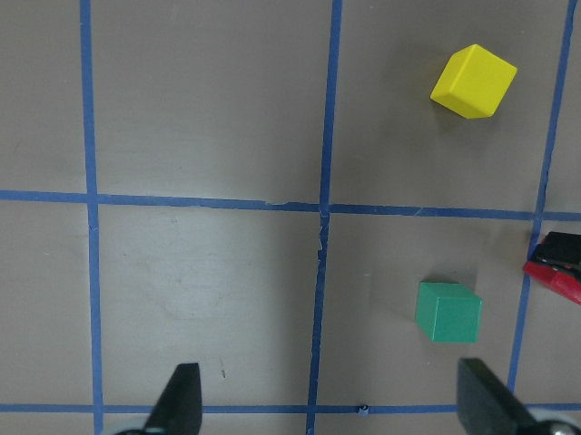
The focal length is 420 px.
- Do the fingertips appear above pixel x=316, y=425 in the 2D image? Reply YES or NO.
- YES.
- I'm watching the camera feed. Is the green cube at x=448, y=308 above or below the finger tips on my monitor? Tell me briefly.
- In the picture, the green cube at x=448, y=308 is above the finger tips.
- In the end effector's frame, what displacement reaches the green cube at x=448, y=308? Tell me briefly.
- It's 5.8in right, 2.5in down and 10.4in forward.
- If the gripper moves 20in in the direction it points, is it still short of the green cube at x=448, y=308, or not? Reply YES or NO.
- NO.
